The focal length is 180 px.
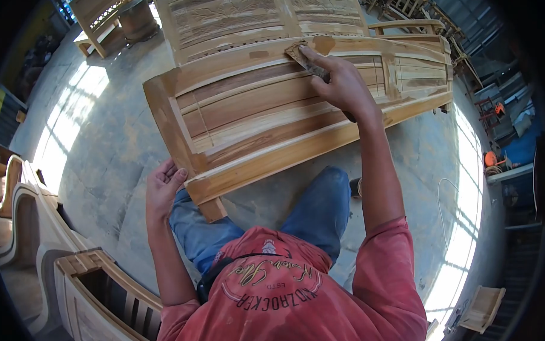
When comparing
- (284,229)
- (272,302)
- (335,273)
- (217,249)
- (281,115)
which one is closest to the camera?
(272,302)

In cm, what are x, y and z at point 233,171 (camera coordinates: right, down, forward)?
(-7.3, 0.1, 34.2)

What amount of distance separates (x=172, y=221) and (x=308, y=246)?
0.429 metres

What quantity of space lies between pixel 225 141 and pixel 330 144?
8.74 inches

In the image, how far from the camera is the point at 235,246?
1.634ft

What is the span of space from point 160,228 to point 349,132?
0.447 m

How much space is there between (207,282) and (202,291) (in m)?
0.052

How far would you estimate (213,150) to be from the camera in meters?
0.322

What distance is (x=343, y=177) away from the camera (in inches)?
22.48

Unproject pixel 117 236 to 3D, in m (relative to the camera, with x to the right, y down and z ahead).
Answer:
(-0.879, 0.366, 0.715)

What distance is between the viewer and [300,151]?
37.4 cm

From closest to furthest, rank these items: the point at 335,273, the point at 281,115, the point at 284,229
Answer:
the point at 281,115, the point at 284,229, the point at 335,273

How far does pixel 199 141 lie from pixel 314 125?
236mm

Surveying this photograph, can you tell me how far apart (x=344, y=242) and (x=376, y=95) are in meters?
0.724

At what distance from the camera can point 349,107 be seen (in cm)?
25.0

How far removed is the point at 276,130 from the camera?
35.0 centimetres

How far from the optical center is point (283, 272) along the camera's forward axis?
0.323 meters

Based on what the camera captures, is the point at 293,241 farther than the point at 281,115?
Yes

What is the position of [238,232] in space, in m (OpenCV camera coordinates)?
(-0.110, 0.197, 0.560)

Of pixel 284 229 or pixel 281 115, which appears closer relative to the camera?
pixel 281 115

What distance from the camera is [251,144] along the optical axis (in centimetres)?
34.3

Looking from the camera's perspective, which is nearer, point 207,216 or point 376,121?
point 376,121

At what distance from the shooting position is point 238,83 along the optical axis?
0.948ft
